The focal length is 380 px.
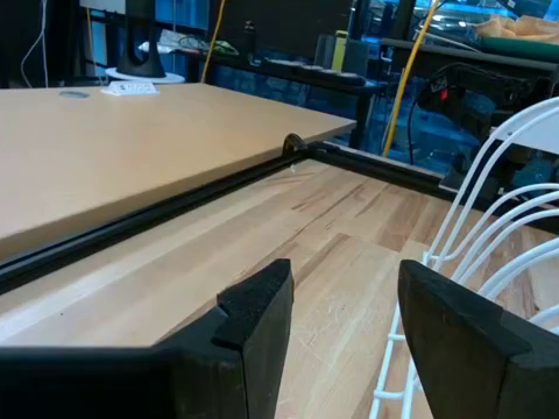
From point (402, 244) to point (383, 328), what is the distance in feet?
0.586

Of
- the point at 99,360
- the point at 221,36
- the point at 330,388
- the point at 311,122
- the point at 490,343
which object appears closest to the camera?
the point at 99,360

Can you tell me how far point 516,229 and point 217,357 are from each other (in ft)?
2.177

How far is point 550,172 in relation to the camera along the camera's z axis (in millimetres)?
581

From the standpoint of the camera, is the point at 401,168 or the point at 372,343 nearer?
the point at 372,343

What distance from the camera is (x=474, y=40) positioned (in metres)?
1.074

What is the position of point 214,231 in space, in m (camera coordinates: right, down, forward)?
(-0.079, 0.027, 0.471)

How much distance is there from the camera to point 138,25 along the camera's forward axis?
54.39 inches

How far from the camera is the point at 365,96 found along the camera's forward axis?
198.8cm

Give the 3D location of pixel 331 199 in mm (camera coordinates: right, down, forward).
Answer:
(85, -16, 611)

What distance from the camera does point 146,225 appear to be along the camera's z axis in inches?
18.03

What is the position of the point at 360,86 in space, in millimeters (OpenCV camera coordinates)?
(426, -644, 1958)

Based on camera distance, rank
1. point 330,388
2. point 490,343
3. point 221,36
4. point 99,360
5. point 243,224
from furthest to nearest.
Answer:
point 221,36 > point 243,224 > point 330,388 > point 490,343 > point 99,360

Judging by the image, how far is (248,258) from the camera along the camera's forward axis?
42.3 cm

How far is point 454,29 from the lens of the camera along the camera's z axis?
1.118 meters

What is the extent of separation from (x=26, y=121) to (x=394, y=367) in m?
0.827

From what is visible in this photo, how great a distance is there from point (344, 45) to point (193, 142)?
1.838 meters

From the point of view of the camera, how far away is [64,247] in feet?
1.245

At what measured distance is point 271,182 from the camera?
0.647 meters

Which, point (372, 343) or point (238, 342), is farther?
point (372, 343)

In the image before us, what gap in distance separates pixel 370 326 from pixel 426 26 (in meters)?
0.886

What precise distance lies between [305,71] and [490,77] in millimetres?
1526
